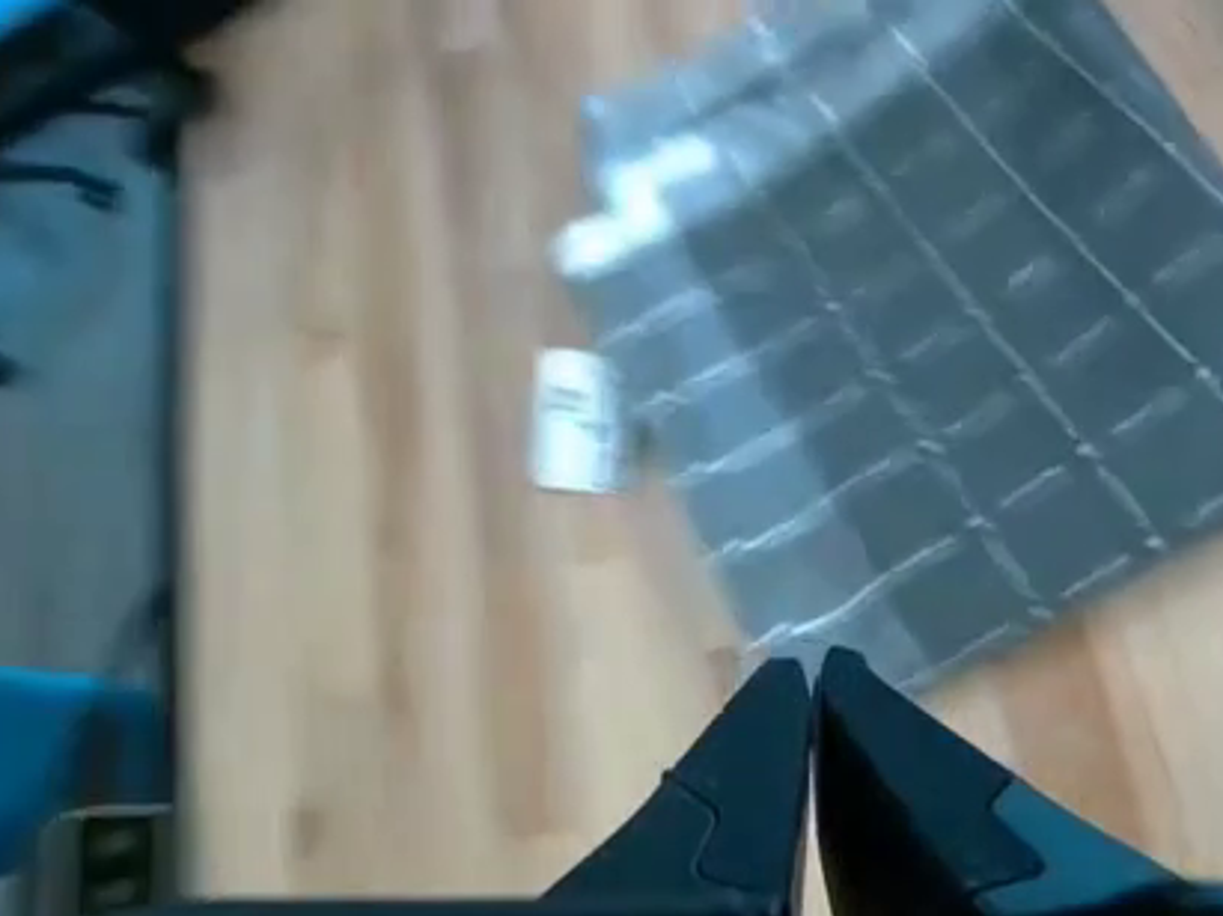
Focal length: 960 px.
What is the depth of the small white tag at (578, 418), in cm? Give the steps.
Actual size ≈ 5.6 cm
Edge pixels: (575, 492), (582, 352)
Apparent size = √((582 - 575)² + (492 - 352)²) = 140 px
Distance from the camera = focal length · actual size / apparent size = 960 · 5.6 / 140 = 38.4 cm
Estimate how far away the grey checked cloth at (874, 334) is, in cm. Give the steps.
Actual size ≈ 20.2 cm
Edge pixels: (658, 446), (1214, 161)
Apparent size = √((1214 - 658)² + (446 - 161)²) = 625 px
Distance from the camera = focal length · actual size / apparent size = 960 · 20.2 / 625 = 31.0 cm
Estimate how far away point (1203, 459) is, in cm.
27.8
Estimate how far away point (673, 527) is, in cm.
33.6
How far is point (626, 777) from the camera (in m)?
0.319
